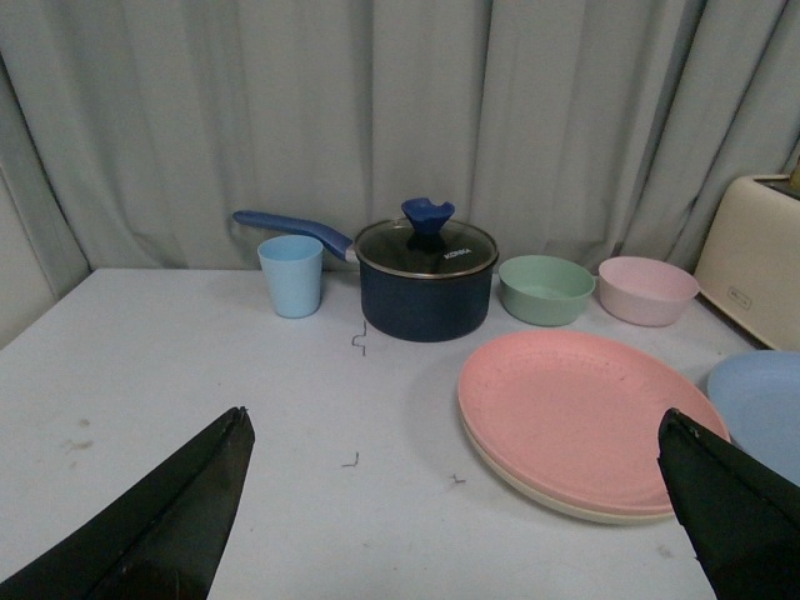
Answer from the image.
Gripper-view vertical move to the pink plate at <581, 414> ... Down
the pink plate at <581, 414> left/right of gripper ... Right
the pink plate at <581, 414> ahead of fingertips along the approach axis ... 11in
